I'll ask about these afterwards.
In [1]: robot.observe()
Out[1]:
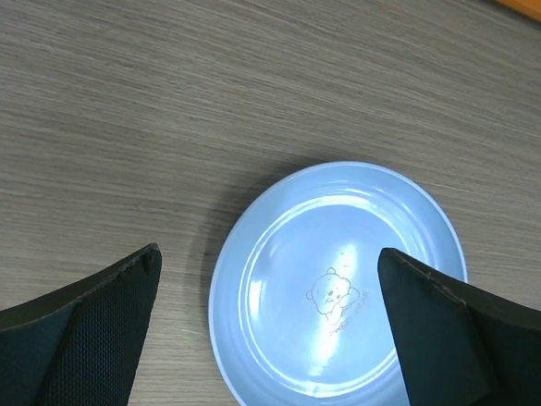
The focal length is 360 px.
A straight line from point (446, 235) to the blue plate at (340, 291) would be 9.6 cm long.
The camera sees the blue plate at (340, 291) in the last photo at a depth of 27.5 cm.
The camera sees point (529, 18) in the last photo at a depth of 33.3 cm.
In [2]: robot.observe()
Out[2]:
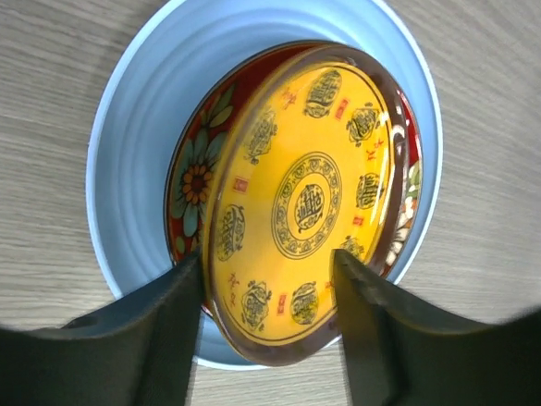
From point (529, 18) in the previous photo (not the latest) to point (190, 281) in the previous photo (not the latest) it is 38.3 cm.
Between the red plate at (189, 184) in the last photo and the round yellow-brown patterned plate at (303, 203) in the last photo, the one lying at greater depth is the round yellow-brown patterned plate.
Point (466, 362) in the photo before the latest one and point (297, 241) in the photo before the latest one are 18.4 cm apart.
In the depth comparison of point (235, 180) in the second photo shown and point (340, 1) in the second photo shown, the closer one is point (235, 180) in the second photo shown.
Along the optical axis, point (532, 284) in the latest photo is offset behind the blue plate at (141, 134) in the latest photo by 22.8 cm.
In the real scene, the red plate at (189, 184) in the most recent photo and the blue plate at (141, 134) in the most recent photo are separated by 3.2 cm, point to point.
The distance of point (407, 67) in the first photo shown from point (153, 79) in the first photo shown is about 19.8 cm.
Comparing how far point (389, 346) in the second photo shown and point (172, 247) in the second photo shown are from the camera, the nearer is point (389, 346) in the second photo shown.
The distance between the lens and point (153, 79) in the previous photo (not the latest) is 23.6 cm.
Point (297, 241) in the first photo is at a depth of 26.4 cm.
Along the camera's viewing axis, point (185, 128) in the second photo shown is 15.1 cm out.
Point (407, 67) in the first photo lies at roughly 29.4 cm from the camera.
